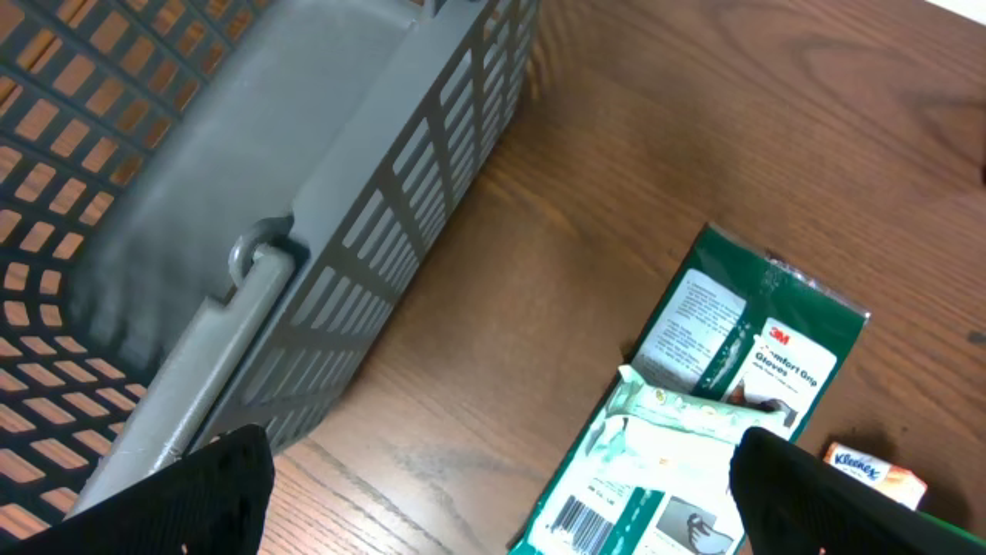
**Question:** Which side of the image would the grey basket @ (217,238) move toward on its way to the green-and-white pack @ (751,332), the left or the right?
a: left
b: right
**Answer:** b

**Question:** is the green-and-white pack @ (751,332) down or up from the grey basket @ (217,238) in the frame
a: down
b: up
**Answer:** a

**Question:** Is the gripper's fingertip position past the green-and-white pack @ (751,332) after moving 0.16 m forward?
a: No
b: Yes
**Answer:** a

